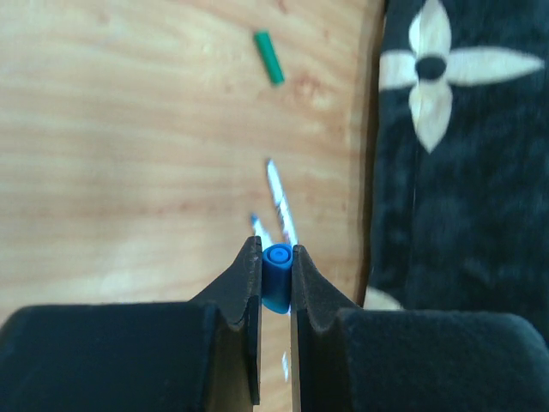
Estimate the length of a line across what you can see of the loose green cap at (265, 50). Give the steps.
Physical size: about 4.3 cm
Opposite edges: (259, 31), (278, 85)
Size in pixels = sqrt((278 - 259)^2 + (85 - 31)^2) = 57 px
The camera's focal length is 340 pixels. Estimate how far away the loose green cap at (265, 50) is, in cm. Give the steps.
Depth = focal length * physical size / size in pixels = 340 * 4.3 / 57 = 25.6 cm
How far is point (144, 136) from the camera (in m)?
0.216
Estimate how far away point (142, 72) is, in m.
0.213
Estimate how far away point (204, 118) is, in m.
0.242
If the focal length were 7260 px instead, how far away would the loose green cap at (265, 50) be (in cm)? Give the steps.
Depth = focal length * physical size / size in pixels = 7260 * 4.3 / 57 = 547.7 cm
